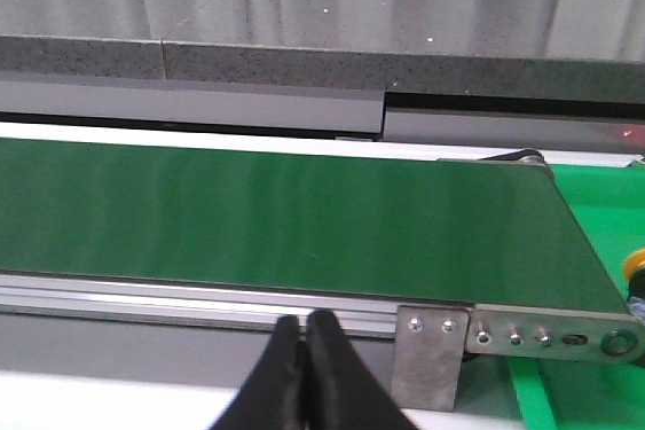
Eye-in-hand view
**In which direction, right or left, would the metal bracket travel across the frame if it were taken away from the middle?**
right

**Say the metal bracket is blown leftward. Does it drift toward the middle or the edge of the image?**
the middle

